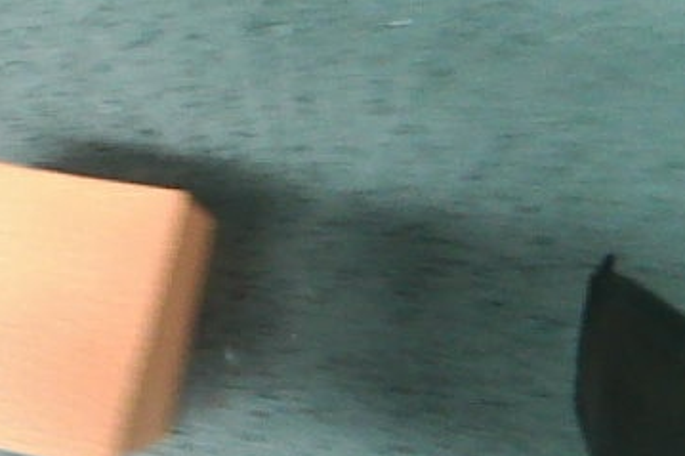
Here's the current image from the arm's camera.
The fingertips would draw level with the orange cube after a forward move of 7.9 cm.
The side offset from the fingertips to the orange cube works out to 4.3 cm left.
